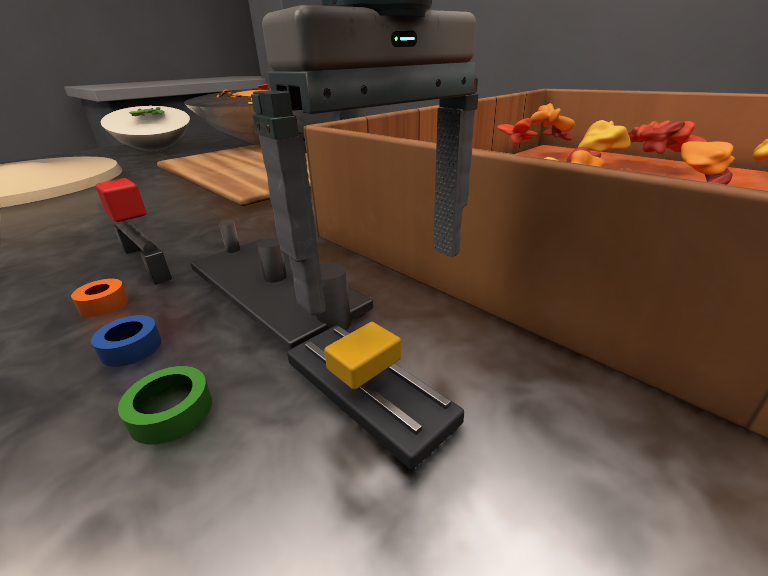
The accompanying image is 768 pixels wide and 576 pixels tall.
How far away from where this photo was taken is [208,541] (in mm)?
238

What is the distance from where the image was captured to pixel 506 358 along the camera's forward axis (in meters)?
0.371

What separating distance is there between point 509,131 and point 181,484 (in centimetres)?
74.3

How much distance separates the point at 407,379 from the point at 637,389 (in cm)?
19.5

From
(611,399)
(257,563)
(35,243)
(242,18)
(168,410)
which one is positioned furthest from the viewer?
(242,18)

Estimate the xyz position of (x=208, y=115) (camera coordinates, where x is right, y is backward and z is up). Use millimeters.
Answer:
(-494, -1108, 485)

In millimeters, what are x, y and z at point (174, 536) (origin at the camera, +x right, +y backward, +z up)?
(-128, -242, -152)

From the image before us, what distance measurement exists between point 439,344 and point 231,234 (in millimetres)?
339

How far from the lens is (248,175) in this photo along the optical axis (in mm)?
889

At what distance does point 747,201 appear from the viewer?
0.243 m

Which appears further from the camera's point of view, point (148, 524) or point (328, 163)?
point (328, 163)

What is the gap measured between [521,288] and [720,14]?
1420 millimetres

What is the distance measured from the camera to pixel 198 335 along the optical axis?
0.420 metres

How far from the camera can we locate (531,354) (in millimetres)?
375

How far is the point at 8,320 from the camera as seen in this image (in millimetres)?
459

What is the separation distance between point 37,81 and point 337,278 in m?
2.923

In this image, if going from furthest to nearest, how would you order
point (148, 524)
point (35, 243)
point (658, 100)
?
point (658, 100) > point (35, 243) > point (148, 524)

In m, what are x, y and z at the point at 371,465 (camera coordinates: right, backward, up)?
(-0.009, -0.279, -0.126)

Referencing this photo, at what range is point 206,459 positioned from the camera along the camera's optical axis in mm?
288

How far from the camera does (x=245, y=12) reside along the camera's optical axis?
284.7 cm

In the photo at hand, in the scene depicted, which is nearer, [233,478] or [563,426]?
[233,478]

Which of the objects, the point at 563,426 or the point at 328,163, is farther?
the point at 328,163

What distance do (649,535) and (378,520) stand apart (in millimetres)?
161
